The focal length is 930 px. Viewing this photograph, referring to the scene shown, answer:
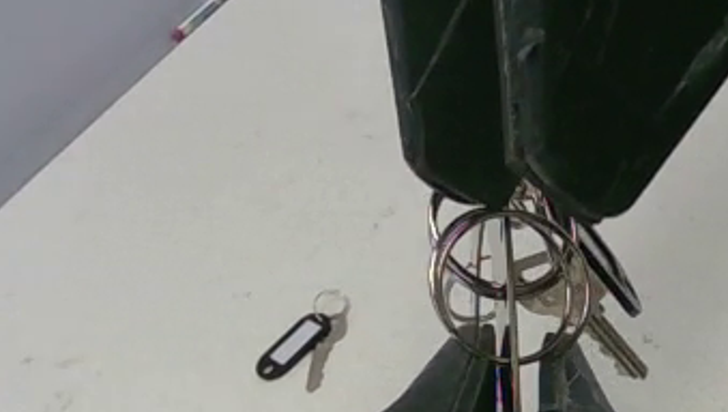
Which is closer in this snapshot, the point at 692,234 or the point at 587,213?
the point at 587,213

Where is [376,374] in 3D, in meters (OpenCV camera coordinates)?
(0.008, 0.087, 0.486)

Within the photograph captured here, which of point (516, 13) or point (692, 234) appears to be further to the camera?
point (692, 234)

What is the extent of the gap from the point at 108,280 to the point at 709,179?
386mm

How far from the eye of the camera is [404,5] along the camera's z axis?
0.413ft

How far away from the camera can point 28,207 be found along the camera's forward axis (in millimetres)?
755

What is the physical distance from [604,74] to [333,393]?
1.350ft

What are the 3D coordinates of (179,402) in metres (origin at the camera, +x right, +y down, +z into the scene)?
(-0.096, 0.106, 0.524)

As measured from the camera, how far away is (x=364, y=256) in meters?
0.566

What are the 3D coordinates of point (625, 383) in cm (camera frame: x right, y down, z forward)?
(12.3, 8.3, 42.1)

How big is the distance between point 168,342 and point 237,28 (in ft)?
1.302

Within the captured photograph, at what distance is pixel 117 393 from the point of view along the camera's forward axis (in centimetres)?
55.0

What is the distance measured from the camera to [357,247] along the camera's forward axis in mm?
573

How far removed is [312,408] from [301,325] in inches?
2.42

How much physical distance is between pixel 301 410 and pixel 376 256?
11.3 centimetres

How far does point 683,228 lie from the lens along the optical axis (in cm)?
48.5

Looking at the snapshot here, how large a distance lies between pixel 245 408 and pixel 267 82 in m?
0.346

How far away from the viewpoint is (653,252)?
480 mm

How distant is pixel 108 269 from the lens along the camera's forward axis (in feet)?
2.138

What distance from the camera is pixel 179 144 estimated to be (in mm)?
748
